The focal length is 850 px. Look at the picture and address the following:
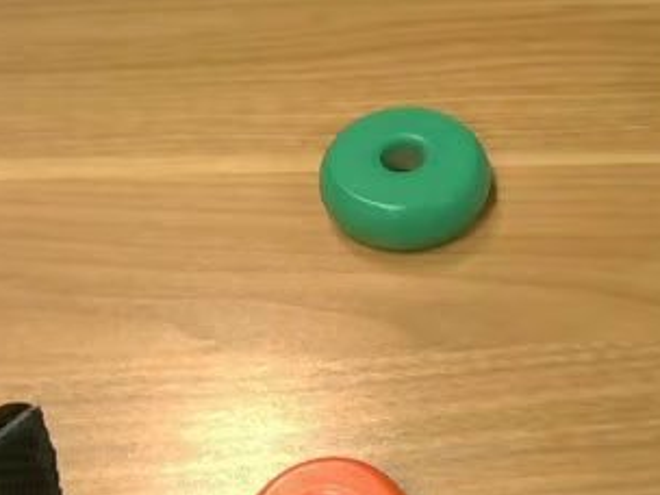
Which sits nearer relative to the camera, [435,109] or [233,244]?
[233,244]

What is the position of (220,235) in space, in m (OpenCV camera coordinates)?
(-0.036, -0.005, 0.297)

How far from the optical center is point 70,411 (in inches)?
10.13

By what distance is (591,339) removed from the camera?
0.250m

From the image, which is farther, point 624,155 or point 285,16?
point 285,16

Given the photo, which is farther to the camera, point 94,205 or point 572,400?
point 94,205

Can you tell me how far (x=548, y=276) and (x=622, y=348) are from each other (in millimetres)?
34

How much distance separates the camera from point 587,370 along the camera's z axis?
24.3 centimetres

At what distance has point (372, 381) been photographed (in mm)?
250

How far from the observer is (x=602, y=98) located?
0.323 meters

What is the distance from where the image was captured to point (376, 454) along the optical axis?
0.235 m

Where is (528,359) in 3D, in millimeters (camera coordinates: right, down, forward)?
(58, 33, 248)

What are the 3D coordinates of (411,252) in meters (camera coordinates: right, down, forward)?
(0.027, 0.002, 0.281)

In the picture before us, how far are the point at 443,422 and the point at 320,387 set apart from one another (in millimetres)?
37

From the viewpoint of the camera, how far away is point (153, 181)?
1.046ft

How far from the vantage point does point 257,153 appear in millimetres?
323

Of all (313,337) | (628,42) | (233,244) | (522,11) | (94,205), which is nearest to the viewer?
(313,337)

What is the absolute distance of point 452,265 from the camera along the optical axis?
27.5cm

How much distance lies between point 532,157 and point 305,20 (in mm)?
134

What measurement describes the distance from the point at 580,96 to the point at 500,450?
0.517 ft

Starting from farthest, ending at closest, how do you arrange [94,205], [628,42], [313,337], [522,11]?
[522,11], [628,42], [94,205], [313,337]

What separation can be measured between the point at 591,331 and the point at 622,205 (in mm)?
56
